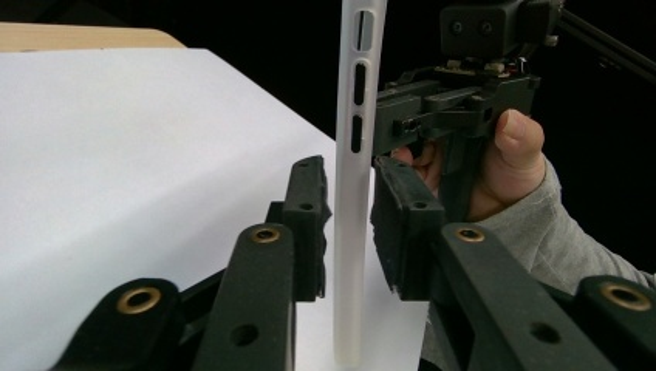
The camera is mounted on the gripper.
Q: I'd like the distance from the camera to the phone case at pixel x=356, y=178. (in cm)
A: 9.6
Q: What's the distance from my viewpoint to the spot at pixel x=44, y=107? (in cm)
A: 30.7
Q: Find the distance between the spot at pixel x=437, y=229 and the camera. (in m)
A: 0.080
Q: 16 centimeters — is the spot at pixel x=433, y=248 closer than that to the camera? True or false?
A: True.
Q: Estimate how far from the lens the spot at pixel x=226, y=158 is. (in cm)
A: 38.5
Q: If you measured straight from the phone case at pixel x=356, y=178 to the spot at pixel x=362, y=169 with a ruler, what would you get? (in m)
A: 0.004
